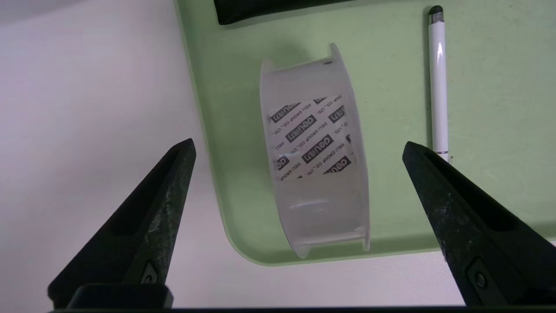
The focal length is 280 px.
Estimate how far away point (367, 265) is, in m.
0.21
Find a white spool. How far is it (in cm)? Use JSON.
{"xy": [315, 158], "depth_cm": 10.8}
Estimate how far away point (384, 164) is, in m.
0.20
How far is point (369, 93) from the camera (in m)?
0.19
